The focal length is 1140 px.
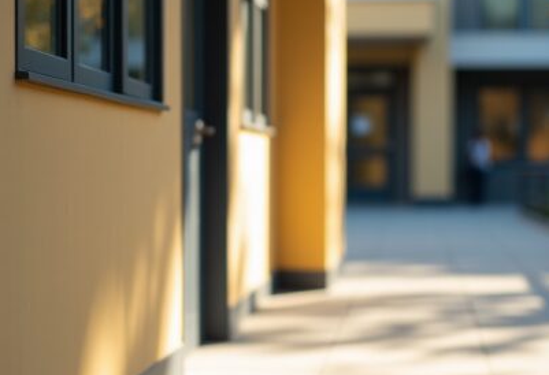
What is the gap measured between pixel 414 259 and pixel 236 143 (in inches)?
198

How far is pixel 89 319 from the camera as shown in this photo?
151 inches

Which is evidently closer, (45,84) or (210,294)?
(45,84)

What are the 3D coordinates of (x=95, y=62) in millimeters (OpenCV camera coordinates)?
(-699, -488, 4446)

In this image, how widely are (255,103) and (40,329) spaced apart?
5002 millimetres

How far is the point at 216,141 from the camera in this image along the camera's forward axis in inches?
270

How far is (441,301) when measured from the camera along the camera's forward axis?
8.31 m

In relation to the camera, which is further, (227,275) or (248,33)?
(248,33)

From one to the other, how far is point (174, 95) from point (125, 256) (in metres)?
1.14

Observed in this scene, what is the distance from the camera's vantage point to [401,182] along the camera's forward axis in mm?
25131

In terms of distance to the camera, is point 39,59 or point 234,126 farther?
point 234,126

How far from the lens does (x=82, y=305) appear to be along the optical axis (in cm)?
376

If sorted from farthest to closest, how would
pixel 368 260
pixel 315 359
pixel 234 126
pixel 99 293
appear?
pixel 368 260
pixel 234 126
pixel 315 359
pixel 99 293

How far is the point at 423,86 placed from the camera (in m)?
23.5

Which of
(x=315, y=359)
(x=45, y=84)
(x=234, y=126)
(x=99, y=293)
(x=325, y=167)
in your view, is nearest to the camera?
(x=45, y=84)

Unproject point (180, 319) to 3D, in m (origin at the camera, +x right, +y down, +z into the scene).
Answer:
(-0.44, 0.61, 5.28)

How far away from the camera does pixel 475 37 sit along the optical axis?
24112 mm

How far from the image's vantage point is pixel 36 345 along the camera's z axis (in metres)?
3.29

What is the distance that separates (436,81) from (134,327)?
1958 centimetres

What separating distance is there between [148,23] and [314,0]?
4.36 metres

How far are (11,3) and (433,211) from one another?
19.6 metres

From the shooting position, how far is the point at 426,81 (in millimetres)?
23454

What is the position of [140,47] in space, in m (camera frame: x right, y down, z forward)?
(-0.59, -0.62, 5.02)
